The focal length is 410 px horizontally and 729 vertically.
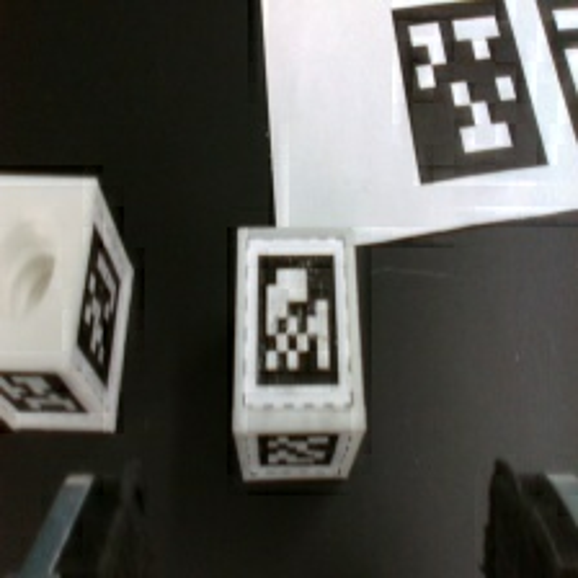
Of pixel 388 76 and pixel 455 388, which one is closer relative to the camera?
pixel 455 388

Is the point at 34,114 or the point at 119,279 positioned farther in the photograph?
the point at 34,114

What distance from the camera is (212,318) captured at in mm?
131

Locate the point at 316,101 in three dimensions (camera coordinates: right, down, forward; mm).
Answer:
(9, -39, 154)

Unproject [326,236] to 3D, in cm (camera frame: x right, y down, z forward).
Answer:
(0.9, -0.7, 10.7)

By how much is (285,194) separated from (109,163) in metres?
0.063

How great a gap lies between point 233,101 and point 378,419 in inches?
3.30

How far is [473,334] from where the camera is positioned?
13.2 centimetres

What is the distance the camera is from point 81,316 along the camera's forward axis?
103 mm

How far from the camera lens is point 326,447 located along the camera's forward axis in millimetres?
102

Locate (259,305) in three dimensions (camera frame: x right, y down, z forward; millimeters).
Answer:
(-8, 3, 101)

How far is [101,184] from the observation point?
0.143m

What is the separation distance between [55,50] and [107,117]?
0.099 ft

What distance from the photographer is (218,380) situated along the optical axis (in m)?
0.126

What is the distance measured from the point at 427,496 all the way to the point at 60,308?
102mm

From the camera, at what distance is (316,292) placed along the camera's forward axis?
10.2 cm

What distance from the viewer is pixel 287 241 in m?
0.106

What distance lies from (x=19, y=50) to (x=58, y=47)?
0.050ft

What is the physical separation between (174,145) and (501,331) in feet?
0.386

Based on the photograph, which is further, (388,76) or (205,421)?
(388,76)

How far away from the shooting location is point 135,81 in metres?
0.156
